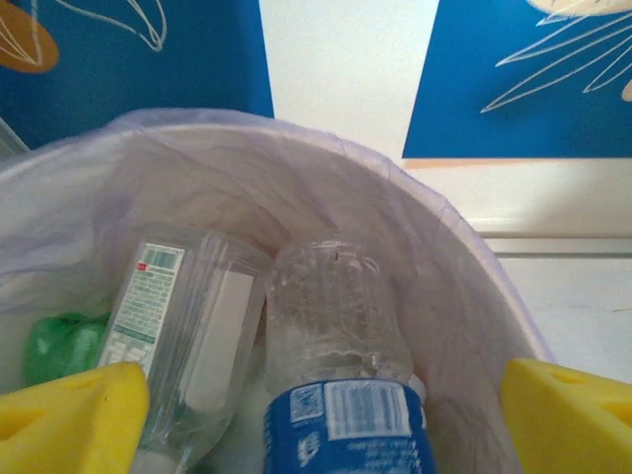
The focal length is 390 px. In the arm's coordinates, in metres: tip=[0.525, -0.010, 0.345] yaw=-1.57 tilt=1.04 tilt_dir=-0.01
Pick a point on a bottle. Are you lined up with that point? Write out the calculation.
Bottle: at (188, 308)
Going straight down, the gripper lands at: (323, 413)
Gap right in the image ≈ -0.060 m
Gap up in the image ≈ 0.046 m
Image right, in the arm's axes = (cos(yaw), sin(yaw)) = (cos(-1.57), sin(-1.57)) = (0.001, -1.000)
Image up, in the arm's axes = (-sin(yaw), cos(yaw)) = (1.000, 0.001)
Move = gap right · image right + gap up · image up = -0.060 · (0.001, -1.000) + 0.046 · (1.000, 0.001) = (0.046, 0.060) m
New position = tip + move = (0.525, -0.010) + (0.046, 0.060) = (0.571, 0.050) m
Distance to move = √(0.046² + 0.060²) = 0.076 m
Lined up (within 0.02 m)? 0.076 ≥ 0.02, so no
